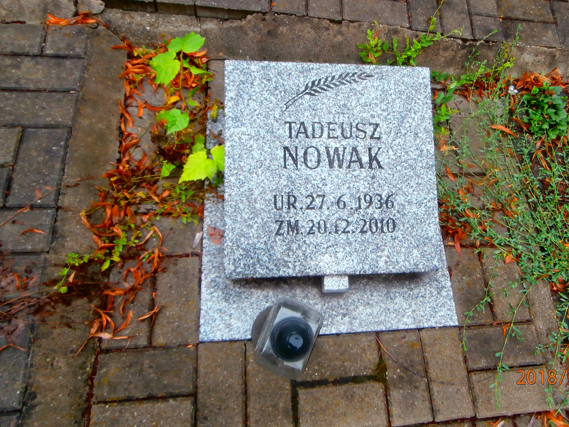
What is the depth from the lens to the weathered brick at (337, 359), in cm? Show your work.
Opposite edges: (297, 380), (374, 333)
Real size parallel to the image plane ~ 21.0 cm
Size in pixels = sqrt((374 - 297)**2 + (380 - 333)**2) = 90 px
Focal length ~ 460 px
Depth = focal length * real size / size in pixels = 460 * 21.0 / 90 = 107.3 cm
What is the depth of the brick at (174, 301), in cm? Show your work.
Opposite edges: (177, 257), (175, 344)
Real size parallel to the image plane ~ 20.7 cm
Size in pixels = sqrt((177 - 175)**2 + (344 - 257)**2) = 87 px
Depth = focal length * real size / size in pixels = 460 * 20.7 / 87 = 109.4 cm
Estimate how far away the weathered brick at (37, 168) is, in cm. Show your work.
Opposite edges: (51, 129), (35, 206)
Real size parallel to the image plane ~ 18.6 cm
Size in pixels = sqrt((51 - 35)**2 + (206 - 129)**2) = 79 px
Depth = focal length * real size / size in pixels = 460 * 18.6 / 79 = 108.3 cm
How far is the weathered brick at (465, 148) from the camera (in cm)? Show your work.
Opposite edges: (462, 115), (464, 173)
Real size parallel to the image plane ~ 17.5 cm
Size in pixels = sqrt((464 - 462)**2 + (173 - 115)**2) = 58 px
Depth = focal length * real size / size in pixels = 460 * 17.5 / 58 = 138.8 cm
